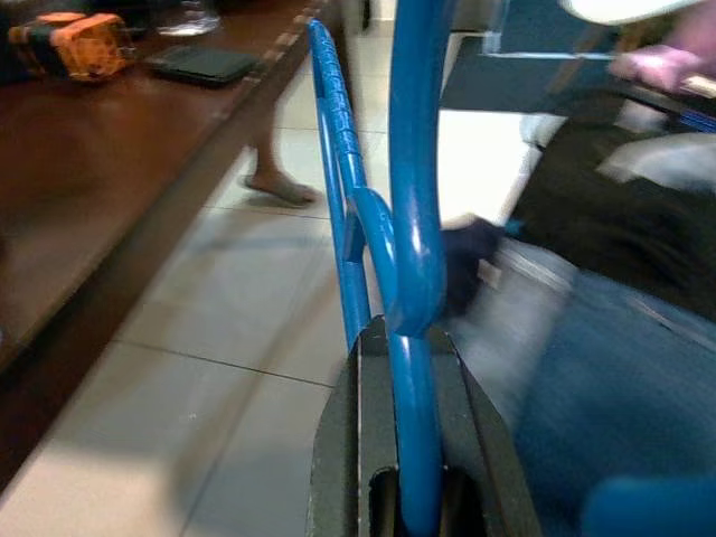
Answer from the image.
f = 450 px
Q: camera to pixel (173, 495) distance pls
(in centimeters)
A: About 88.9 centimeters
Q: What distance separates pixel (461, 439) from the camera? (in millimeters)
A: About 70 millimeters
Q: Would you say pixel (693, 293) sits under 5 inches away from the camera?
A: Nope
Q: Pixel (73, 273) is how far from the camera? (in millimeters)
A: About 323 millimeters
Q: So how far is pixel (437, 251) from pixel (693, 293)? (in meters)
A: About 0.257 meters
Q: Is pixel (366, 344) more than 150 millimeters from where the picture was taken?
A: Nope
